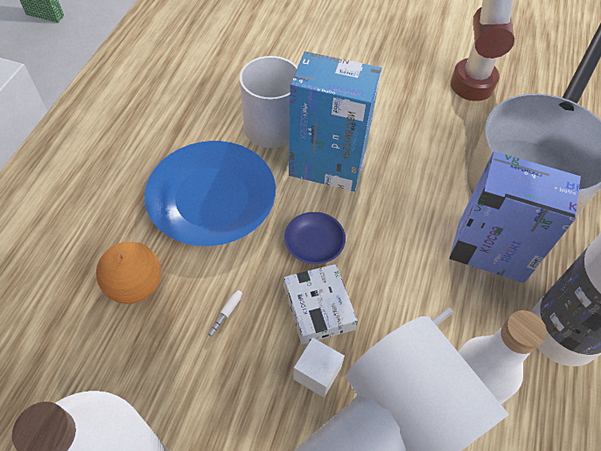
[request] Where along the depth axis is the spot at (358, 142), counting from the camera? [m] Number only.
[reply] 0.708
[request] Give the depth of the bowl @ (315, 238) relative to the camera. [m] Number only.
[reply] 0.748
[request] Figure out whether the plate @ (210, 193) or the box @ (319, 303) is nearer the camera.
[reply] box
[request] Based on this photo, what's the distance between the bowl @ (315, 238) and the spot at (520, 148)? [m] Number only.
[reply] 0.351
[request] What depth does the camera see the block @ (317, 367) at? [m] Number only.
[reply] 0.615
